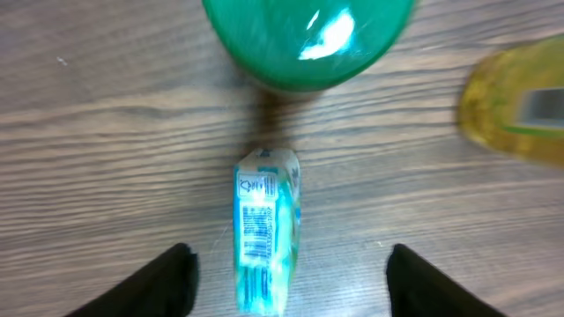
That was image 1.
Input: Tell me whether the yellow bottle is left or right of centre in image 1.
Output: right
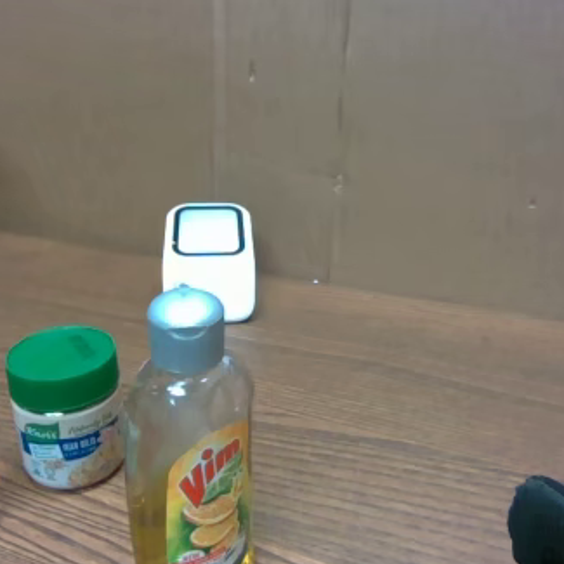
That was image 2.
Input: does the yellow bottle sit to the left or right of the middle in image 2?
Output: left
